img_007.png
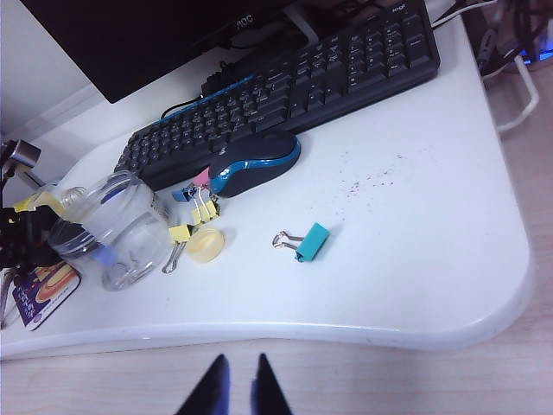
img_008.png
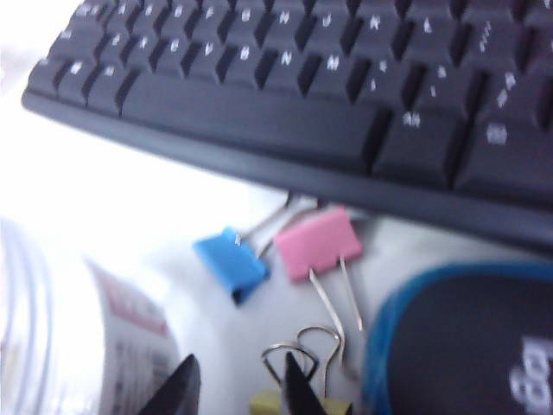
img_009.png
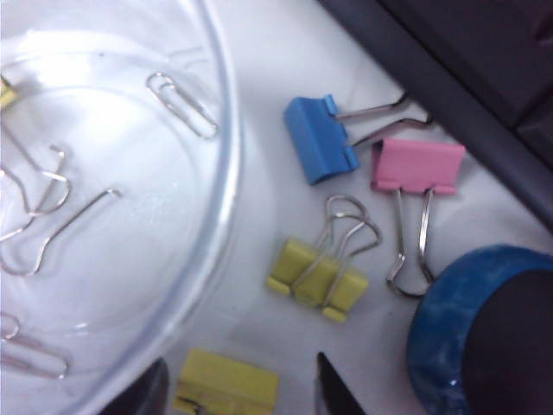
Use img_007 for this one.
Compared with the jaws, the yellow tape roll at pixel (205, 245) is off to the left.
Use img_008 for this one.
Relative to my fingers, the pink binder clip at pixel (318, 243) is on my right.
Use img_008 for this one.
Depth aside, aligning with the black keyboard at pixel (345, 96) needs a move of 3.0 cm to the right and 4.3 cm up.
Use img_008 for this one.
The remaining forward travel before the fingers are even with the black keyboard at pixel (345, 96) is 7.4 cm.
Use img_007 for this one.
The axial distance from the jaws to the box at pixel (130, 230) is 22.7 cm.
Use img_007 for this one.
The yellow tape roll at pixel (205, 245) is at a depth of 33.2 cm.
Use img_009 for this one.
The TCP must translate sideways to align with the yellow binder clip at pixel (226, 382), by 0.5 cm to the left.
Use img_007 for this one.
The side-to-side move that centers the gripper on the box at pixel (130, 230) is 13.2 cm to the left.
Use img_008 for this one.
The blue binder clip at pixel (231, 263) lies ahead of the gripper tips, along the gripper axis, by 4.0 cm.
